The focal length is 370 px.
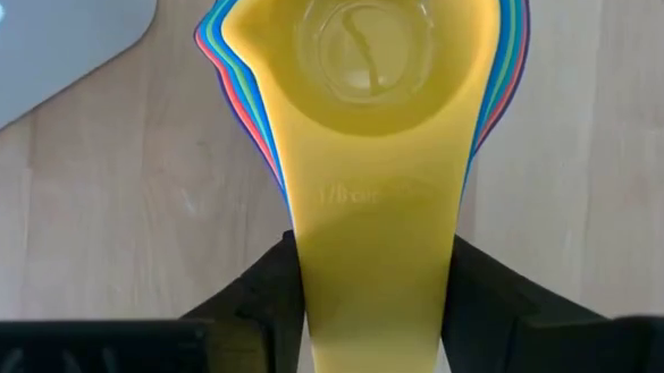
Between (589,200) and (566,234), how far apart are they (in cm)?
1.7

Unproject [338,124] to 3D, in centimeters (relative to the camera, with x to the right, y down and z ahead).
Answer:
(0.1, -1.3, 7.5)

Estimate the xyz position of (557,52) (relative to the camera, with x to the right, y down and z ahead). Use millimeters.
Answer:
(96, -57, 155)

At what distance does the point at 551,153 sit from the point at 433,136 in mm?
110

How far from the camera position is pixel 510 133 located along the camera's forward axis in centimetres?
15.5

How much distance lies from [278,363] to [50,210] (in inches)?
5.66

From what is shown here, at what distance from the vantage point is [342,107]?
0.078 meters

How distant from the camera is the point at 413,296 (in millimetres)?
87

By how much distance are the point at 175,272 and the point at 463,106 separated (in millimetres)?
136

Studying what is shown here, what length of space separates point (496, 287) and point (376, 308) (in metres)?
0.031

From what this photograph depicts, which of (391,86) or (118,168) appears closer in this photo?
(391,86)

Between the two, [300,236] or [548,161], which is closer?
[300,236]

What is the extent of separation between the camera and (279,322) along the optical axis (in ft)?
0.219

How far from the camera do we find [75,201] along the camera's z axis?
0.155 meters

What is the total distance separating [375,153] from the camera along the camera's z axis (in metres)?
0.074

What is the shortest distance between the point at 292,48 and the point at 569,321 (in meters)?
0.071

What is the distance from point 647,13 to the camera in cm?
15.6

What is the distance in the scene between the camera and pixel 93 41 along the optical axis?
13.6 cm

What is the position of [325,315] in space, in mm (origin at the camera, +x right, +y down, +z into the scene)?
(-2, 32, 92)

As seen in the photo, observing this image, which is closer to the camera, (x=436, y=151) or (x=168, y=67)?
(x=436, y=151)

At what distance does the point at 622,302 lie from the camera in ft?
0.510
